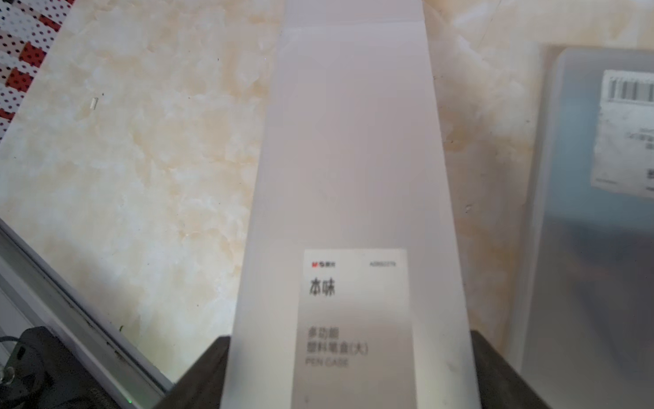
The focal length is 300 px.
Depth-wise, of pixel (504, 34) and pixel (83, 211), the nearer is pixel (504, 34).
The distance from the camera to pixel (622, 174) is 12.7 centimeters.
From where the picture was taken, pixel (84, 351) is about 23.3 centimeters away.
The straight-line distance between pixel (252, 80) and pixel (86, 286) is 20.6 centimeters.
